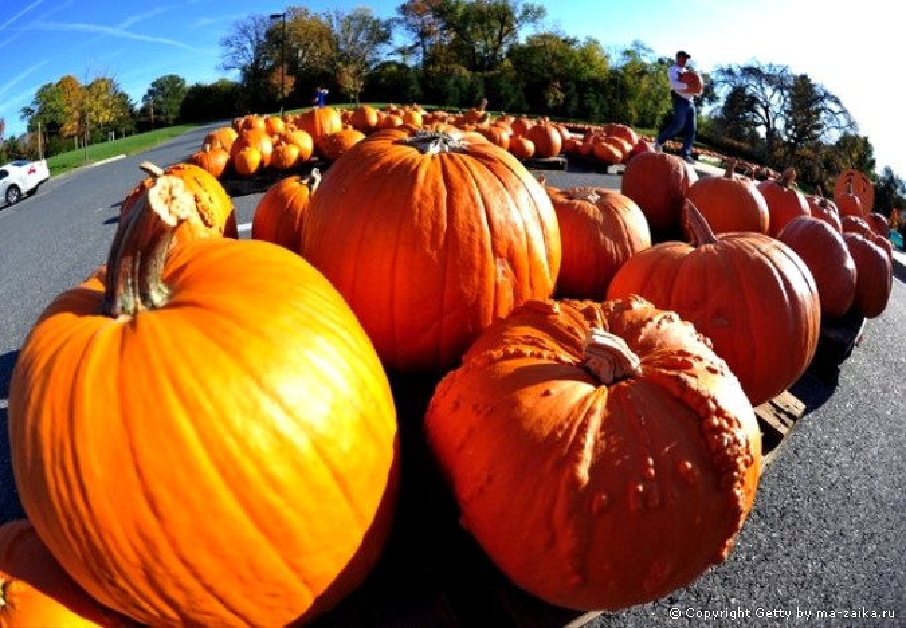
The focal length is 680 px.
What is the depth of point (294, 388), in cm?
68.8
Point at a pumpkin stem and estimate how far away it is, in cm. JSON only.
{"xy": [145, 248], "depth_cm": 68.6}
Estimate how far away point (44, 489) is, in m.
0.66
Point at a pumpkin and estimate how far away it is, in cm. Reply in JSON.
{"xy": [596, 450], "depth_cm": 71.9}
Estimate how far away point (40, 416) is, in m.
0.66
